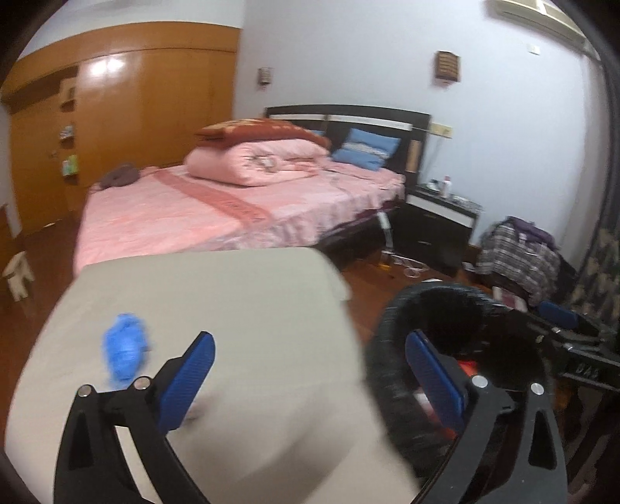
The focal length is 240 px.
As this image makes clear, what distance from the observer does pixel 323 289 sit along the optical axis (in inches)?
15.90

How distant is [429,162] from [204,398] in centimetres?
190.0

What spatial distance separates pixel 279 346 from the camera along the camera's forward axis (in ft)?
0.953

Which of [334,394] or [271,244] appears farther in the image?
[271,244]

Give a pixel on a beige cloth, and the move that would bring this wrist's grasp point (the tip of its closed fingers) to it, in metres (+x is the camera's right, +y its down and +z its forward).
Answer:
[240, 310], offset (-0.102, 0.034, 0.207)

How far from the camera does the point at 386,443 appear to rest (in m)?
0.183

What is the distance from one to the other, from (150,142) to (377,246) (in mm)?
2930

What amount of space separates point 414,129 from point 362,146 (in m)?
0.439

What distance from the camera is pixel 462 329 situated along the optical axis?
15.07 inches

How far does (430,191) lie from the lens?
1.373m

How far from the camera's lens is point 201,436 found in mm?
174

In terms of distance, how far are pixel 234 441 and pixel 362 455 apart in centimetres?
12.7

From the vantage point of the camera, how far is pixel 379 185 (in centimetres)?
140.4

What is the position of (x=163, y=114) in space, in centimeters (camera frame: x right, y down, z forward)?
(-186.3, -191.3, 214.5)

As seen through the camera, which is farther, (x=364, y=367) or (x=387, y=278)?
(x=387, y=278)

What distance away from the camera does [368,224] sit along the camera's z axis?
4.454 ft

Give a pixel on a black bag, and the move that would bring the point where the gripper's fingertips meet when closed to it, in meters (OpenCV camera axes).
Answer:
(391,322), offset (0.112, 0.045, 0.175)

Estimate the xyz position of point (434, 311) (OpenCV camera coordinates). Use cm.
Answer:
(22.8, 8.7, 38.5)

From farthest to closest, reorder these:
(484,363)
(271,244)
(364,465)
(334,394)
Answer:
(271,244)
(484,363)
(334,394)
(364,465)
